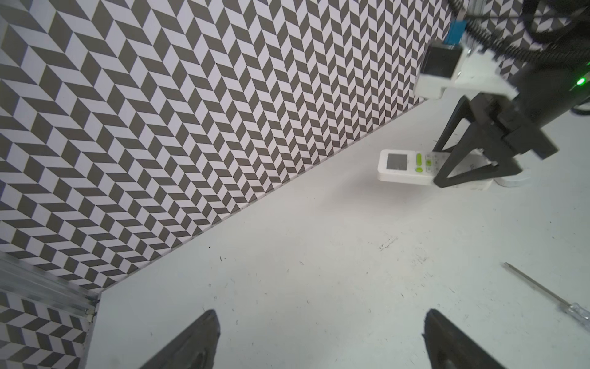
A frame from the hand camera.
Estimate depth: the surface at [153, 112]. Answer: Roughly 37.0 centimetres.
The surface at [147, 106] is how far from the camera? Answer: Roughly 36.2 centimetres.
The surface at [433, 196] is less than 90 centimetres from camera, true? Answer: Yes.
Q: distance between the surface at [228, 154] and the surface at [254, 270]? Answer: Roughly 25.1 centimetres.
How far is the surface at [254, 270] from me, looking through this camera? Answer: Roughly 38.7 centimetres.
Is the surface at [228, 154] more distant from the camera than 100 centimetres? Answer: No.
